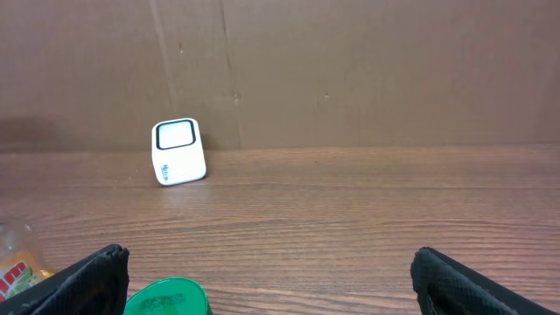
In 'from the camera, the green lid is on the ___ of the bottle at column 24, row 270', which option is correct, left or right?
right
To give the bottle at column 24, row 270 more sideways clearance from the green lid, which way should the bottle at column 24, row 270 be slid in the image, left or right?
left
